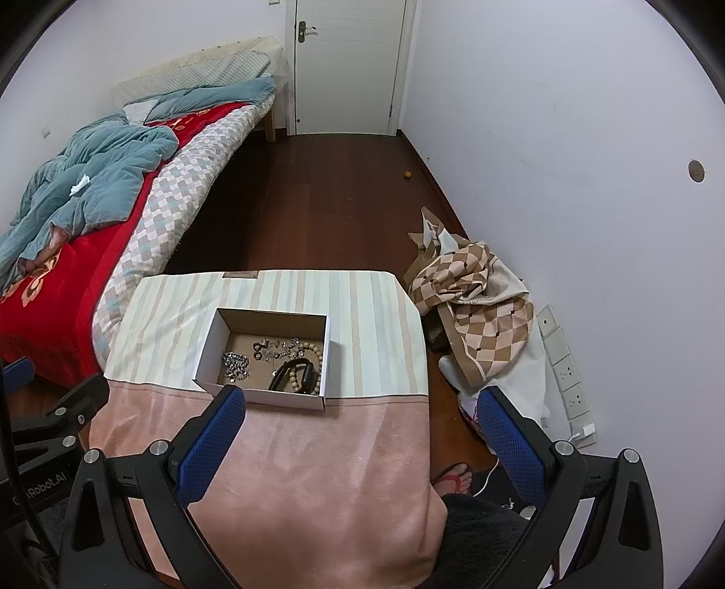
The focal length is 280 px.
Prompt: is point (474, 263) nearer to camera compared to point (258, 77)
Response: yes

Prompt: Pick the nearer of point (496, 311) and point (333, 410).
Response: point (333, 410)

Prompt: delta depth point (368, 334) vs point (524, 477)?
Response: 38.8 centimeters

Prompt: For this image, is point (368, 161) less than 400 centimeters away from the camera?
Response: yes

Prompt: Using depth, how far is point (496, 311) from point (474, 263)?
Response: 15.9 centimeters

